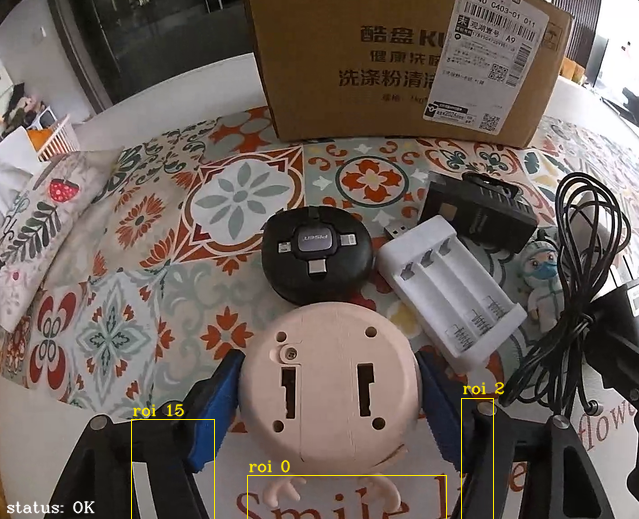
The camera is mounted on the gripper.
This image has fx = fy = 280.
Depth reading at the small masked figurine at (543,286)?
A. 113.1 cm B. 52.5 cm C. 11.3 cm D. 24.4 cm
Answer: C. 11.3 cm
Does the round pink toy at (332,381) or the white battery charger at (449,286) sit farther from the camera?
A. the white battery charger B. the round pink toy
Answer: A. the white battery charger
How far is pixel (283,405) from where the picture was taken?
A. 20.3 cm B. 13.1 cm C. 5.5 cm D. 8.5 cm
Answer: D. 8.5 cm
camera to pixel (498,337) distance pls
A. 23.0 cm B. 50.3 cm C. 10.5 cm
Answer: C. 10.5 cm
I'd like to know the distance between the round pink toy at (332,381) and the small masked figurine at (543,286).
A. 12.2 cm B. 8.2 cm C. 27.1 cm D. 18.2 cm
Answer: A. 12.2 cm
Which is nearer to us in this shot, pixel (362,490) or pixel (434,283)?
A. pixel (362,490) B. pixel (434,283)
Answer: A. pixel (362,490)
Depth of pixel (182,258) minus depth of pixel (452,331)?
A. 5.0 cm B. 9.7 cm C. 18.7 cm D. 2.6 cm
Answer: A. 5.0 cm
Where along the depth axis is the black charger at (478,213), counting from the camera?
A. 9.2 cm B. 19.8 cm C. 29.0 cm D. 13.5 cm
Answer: D. 13.5 cm
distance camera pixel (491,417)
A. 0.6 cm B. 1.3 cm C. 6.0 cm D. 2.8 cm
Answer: C. 6.0 cm
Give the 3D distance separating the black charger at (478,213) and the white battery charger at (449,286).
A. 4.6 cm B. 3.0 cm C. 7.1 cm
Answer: A. 4.6 cm
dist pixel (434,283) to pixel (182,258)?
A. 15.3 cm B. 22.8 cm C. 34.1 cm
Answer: A. 15.3 cm
